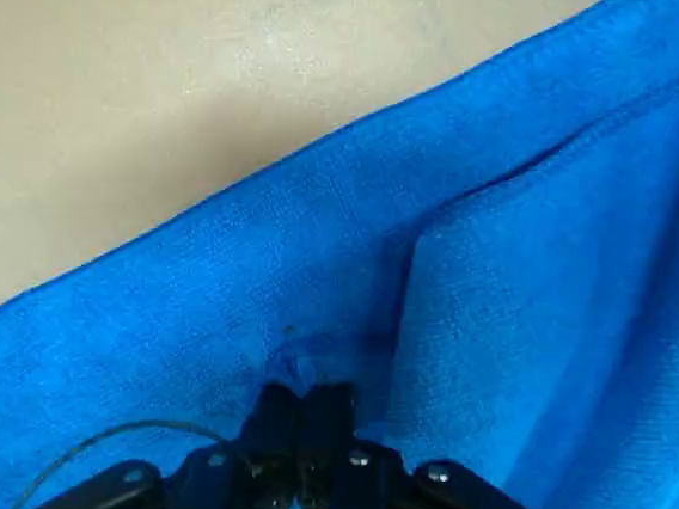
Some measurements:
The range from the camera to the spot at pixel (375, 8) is 14 cm.
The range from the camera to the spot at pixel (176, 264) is 15 cm.
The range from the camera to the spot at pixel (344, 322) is 16 cm.
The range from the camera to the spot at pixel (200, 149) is 15 cm.
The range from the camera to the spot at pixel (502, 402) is 16 cm.
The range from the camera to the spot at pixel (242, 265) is 15 cm.
